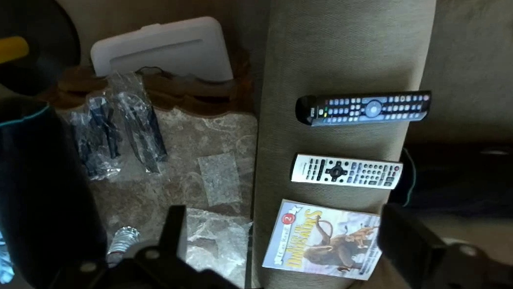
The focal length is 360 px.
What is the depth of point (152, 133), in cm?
74.9
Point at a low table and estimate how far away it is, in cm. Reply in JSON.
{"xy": [176, 134], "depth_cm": 76.4}
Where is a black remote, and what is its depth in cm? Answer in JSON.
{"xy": [365, 108], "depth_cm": 56.1}
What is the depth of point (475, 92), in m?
0.816
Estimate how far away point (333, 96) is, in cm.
55.6
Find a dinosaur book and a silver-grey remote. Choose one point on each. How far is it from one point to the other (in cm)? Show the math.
Dinosaur book: at (326, 240), depth ≈ 69.1 cm
Silver-grey remote: at (346, 171), depth ≈ 61.5 cm
Difference across the image ≈ 13.2 cm
Depth difference = 69.1 − 61.5 = 7.6 cm
Total distance = √(difference across the image² + depth difference²) = √(13.2² + 7.6²) = 15.2 cm
